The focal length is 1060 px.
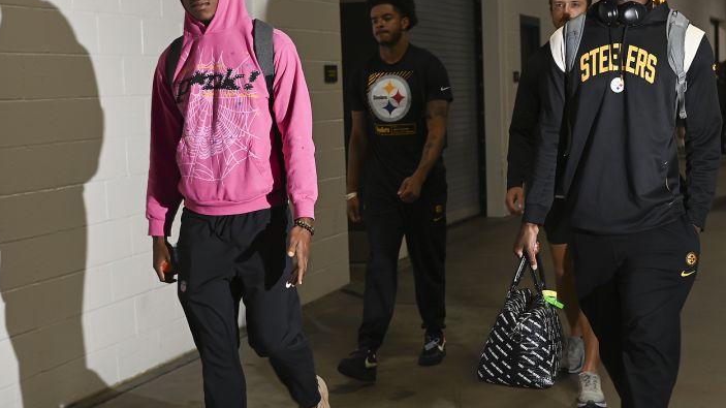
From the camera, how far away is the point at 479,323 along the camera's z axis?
6.46m

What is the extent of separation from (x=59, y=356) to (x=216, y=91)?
6.33 ft

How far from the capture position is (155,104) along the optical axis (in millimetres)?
3847

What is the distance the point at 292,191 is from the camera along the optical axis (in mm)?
3766

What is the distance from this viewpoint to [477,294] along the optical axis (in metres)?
7.38

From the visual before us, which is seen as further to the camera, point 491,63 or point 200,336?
point 491,63

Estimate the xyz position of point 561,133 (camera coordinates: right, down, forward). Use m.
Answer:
(0.68, -0.24, 3.60)

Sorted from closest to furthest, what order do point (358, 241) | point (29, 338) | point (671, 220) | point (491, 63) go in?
point (671, 220)
point (29, 338)
point (358, 241)
point (491, 63)

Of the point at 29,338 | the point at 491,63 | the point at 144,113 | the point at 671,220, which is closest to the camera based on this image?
the point at 671,220

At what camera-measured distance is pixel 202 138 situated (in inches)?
146

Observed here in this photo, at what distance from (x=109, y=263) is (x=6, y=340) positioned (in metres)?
0.81

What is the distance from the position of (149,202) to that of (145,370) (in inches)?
76.5

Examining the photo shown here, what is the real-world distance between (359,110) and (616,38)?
7.47 ft

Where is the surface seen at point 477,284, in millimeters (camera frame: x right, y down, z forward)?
(844, 592, 7771)

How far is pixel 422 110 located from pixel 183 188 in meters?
1.92

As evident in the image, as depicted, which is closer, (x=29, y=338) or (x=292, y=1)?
(x=29, y=338)

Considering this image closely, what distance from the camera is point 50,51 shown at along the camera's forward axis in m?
4.94

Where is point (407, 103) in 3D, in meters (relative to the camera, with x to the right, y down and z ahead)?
(0.23, -0.51, 5.36)

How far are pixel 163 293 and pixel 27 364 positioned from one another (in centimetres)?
111

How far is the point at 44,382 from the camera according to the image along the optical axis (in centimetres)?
491

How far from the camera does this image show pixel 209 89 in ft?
12.2

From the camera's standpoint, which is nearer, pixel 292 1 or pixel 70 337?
pixel 70 337

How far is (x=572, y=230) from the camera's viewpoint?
3.51 metres
